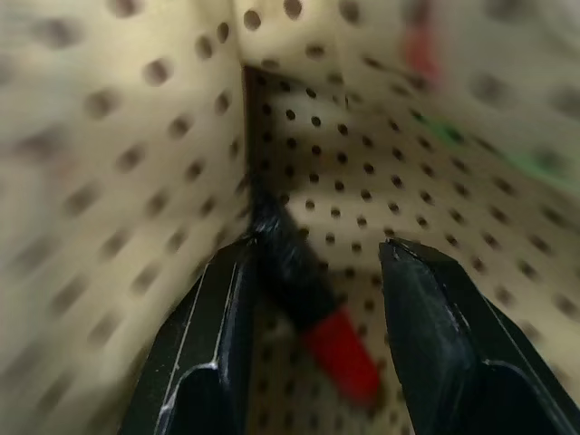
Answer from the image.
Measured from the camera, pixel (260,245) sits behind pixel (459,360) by 1.6 inches.
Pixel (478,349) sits 2.4 inches from the camera.
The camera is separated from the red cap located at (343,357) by 4.8 inches.
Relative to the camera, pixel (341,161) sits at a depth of 4.6 inches.
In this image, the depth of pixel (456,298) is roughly 2.6 inches.
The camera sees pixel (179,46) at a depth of 2.7 inches.
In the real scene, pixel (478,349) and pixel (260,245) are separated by 2.4 inches, point to point.
